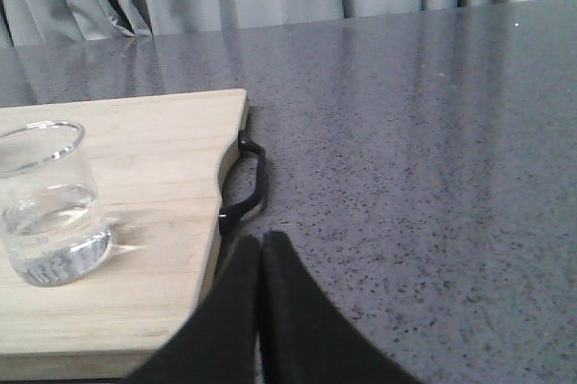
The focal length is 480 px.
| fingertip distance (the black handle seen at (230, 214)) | 14.3 centimetres |
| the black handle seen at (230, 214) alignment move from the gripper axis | 1.8 centimetres left, 5.8 centimetres down |
